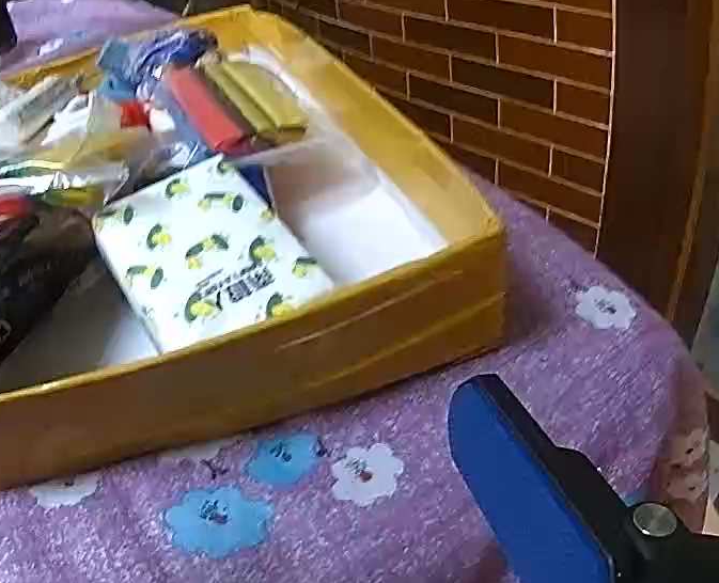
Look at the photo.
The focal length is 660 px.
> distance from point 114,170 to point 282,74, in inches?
My estimate is 8 in.
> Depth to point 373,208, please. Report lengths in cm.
Maybe 26 cm.
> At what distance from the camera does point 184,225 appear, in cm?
Its depth is about 20 cm.
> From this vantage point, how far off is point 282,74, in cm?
39 cm, roughly.
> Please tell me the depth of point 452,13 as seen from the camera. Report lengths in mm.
Roughly 957 mm from the viewpoint.
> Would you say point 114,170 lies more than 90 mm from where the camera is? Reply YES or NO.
YES.
